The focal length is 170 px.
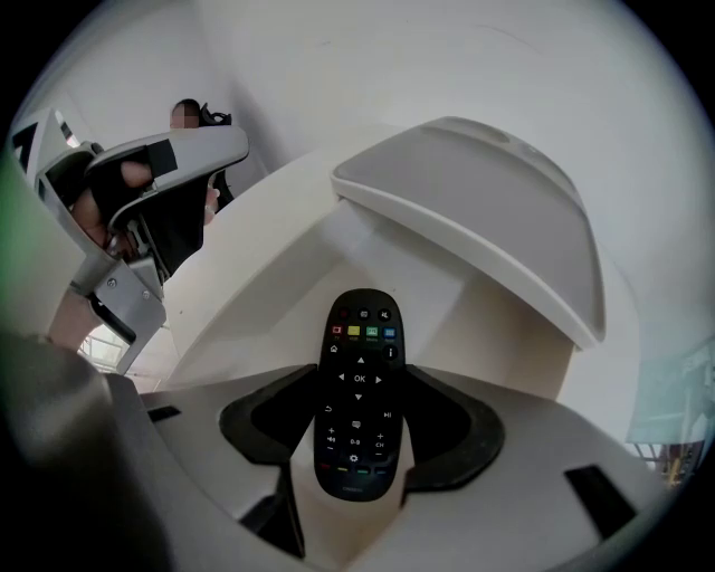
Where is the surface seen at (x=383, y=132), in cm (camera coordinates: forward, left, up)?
(33.4, -6.1, 38.0)

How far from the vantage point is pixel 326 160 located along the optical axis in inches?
10.42

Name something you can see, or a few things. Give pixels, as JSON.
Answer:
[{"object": "black remote control", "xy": [358, 396]}, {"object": "raised grey-lined lid", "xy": [469, 211]}]

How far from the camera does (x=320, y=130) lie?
50.9 cm

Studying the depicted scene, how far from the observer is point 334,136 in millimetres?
503

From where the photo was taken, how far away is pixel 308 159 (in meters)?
0.275

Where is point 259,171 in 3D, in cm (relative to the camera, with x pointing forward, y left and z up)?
(116.9, 85.7, 97.5)

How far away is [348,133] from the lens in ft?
1.501

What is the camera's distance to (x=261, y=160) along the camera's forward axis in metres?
1.030

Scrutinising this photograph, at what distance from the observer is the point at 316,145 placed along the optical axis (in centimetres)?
59.5

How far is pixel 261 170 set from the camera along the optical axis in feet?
3.767
